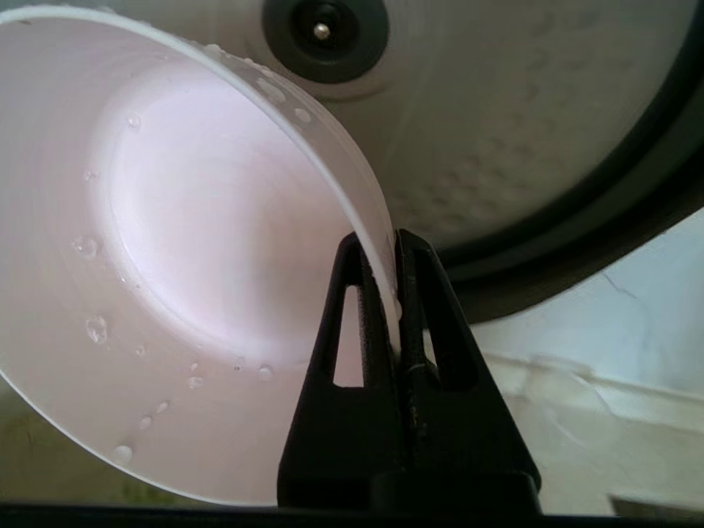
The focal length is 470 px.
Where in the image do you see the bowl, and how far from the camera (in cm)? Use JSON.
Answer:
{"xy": [147, 243], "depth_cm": 20.3}

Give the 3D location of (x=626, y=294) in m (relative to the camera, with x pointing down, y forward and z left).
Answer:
(0.028, 0.439, -0.253)

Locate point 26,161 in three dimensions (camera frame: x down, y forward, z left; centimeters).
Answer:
(-3.8, 16.9, 12.0)

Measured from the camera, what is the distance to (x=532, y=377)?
19.87 inches

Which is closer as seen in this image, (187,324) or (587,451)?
(187,324)

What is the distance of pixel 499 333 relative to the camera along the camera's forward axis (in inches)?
18.99

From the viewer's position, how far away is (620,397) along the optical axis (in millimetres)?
511

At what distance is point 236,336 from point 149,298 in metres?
0.043

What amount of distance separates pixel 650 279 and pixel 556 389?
0.500 ft

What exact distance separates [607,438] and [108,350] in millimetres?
512

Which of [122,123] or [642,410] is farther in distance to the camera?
[642,410]

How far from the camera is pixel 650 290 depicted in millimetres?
435

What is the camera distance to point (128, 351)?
20.1 centimetres

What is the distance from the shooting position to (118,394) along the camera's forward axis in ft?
0.626

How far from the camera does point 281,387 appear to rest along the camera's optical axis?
208 mm

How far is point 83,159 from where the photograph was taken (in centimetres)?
18.1

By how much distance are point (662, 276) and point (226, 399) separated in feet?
1.318
